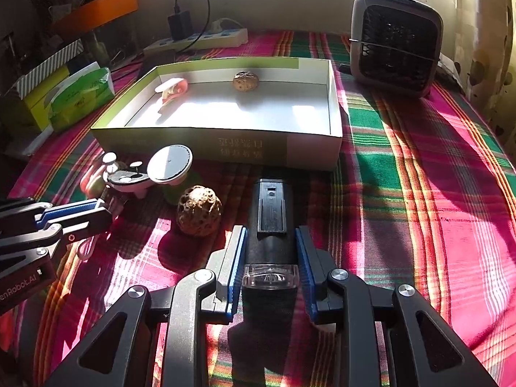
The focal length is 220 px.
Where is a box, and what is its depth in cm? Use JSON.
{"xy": [286, 123], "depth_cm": 21.0}
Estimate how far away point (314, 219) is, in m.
0.145
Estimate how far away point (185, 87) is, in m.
0.265
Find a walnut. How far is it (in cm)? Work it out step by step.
Position in the image: (200, 205)
Edges: (196, 236), (202, 186)
Span in the image = √((202 − 196)² + (236 − 186)²) = 50 px
Physical span ≈ 3.1 cm
Distance = focal length × physical span / span in the image = 220 × 3.1 / 50 = 13.6 cm
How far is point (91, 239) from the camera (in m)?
0.137
